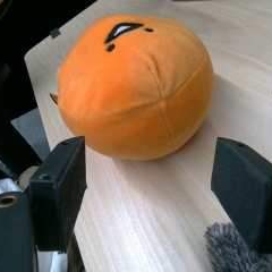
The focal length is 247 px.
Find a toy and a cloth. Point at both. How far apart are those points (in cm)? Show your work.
Toy: pixel (135, 85), depth: about 14.4 cm
Cloth: pixel (232, 249), depth: about 13.0 cm
Gap in the image plane: about 10.3 cm
Depth gap = 14.4 - 13.0 = 1.4 cm
Distance = sqrt(gap in the image plane^2 + depth gap^2) = sqrt(10.3^2 + 1.4^2) = 10.4 cm
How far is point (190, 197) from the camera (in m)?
0.183
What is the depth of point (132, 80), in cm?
14.4
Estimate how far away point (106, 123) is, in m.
0.156
